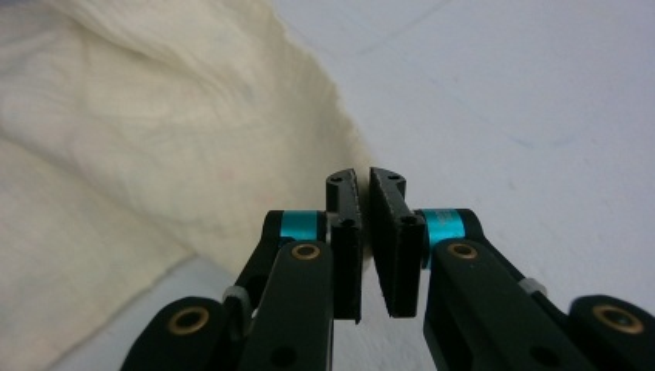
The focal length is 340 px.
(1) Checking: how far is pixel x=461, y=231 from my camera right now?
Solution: 3.1 in
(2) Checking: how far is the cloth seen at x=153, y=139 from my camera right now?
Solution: 7.2 in
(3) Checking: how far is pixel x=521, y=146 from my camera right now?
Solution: 7.3 in
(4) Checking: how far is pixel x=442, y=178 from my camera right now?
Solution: 6.9 in
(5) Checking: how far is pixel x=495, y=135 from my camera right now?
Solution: 7.4 in
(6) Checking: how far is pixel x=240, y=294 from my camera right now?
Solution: 2.6 in
